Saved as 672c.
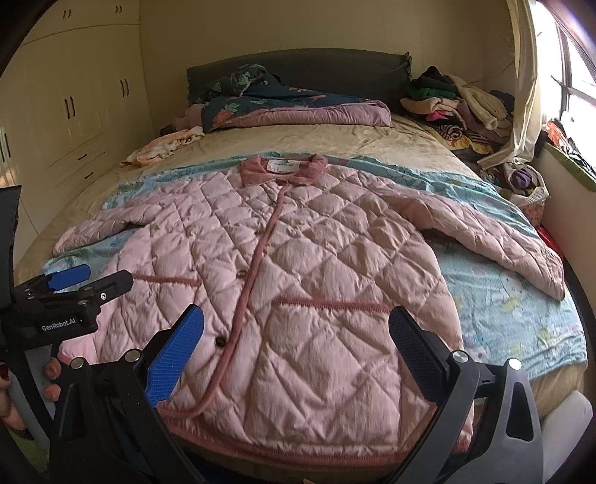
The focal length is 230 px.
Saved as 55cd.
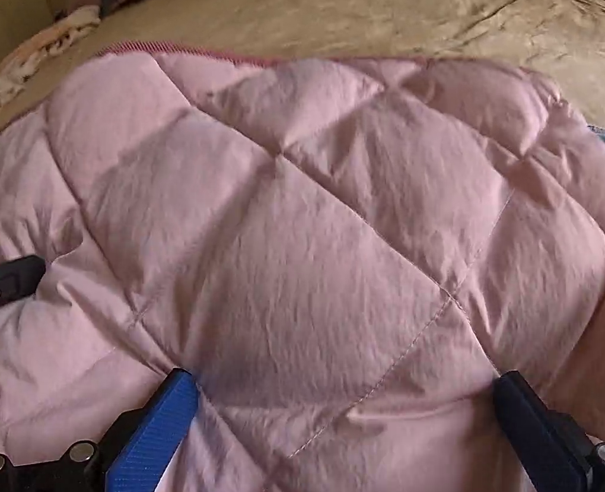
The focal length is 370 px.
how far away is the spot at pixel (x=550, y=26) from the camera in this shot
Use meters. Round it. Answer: 0.4
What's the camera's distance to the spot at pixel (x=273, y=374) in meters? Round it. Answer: 0.1
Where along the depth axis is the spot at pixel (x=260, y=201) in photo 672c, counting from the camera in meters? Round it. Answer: 0.5
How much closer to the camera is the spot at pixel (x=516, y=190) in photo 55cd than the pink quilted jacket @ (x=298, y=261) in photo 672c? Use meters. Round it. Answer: 0.2
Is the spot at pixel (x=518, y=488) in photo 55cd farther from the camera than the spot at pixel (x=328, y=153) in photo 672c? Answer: No.
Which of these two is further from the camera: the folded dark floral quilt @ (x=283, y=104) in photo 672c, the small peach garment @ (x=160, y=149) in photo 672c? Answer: folded dark floral quilt
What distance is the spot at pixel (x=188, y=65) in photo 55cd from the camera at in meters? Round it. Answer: 0.2
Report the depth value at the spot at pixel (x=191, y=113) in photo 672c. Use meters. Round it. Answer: 1.4
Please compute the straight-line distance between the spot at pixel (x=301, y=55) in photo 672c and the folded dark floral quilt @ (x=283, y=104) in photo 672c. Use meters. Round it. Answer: 0.9
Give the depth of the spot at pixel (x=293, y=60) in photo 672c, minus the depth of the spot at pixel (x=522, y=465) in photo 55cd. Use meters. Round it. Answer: 1.5
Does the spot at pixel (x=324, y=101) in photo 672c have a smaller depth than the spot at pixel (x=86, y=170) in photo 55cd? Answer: No.
